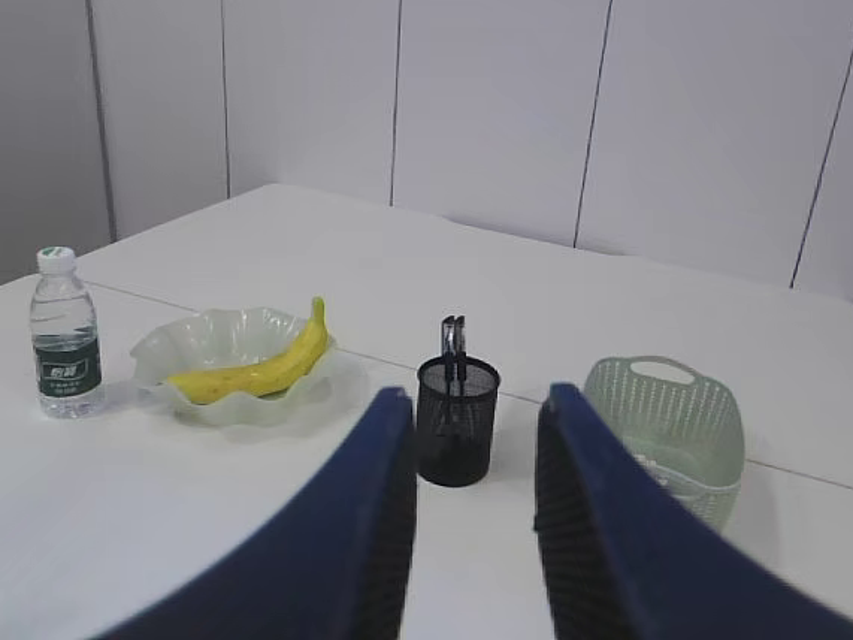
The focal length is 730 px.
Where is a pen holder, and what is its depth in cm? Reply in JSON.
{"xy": [456, 423], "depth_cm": 70.4}
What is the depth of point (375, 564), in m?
0.078
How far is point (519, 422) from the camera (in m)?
0.849
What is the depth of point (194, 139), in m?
1.727
